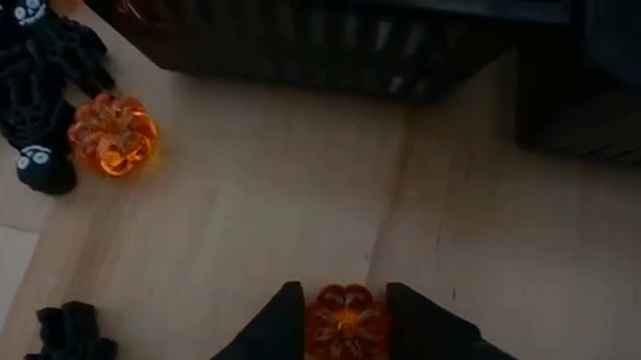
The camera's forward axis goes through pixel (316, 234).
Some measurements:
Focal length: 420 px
> Give me the signed offset of the orange pumpkin trinket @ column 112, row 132 from the camera along each of the axes x right, y down, z forward, in cm.
(-5.7, -2.9, 11.6)
